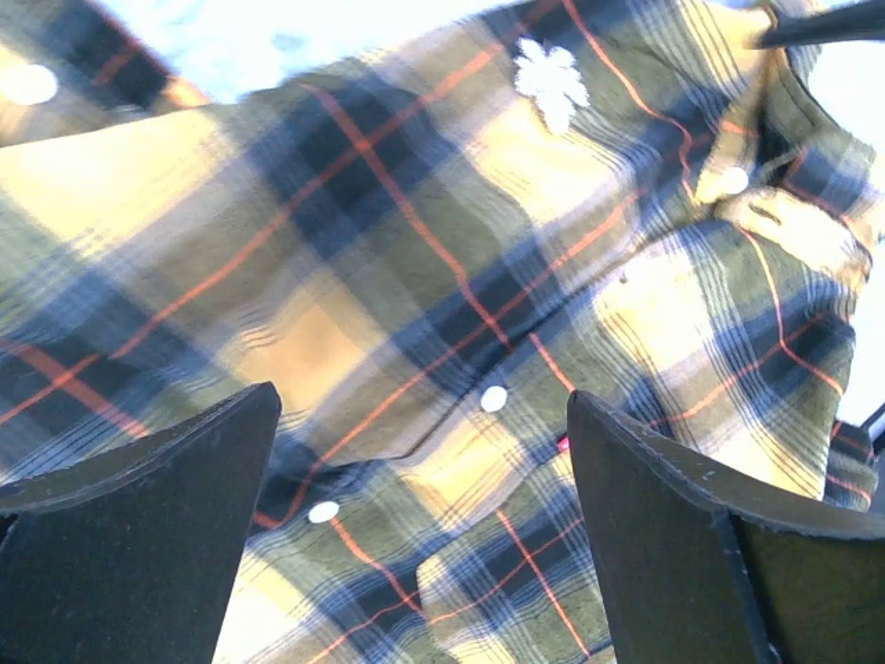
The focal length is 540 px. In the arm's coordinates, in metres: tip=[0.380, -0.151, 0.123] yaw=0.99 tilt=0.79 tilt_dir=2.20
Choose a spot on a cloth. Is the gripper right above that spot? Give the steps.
Cloth: at (374, 235)
Where the gripper would land: (365, 351)
Error right in the image ≈ 0.001 m
Error up in the image ≈ 0.045 m
Image right, in the arm's axes = (cos(yaw), sin(yaw)) = (cos(0.99), sin(0.99)) = (0.549, 0.836)
Image up, in the arm's axes = (-sin(yaw), cos(yaw)) = (-0.836, 0.549)
Move = error right * image right + error up * image up = 0.001 * (0.549, 0.836) + 0.045 * (-0.836, 0.549) = (-0.037, 0.026) m
Goal = tip + move = (0.380, -0.151) + (-0.037, 0.026) = (0.343, -0.125) m
Length of the move = sqrt((-0.037)^2 + 0.026^2) = 0.045 m
Lined up (within 0.02 m)? 0.045 >= 0.02, so no
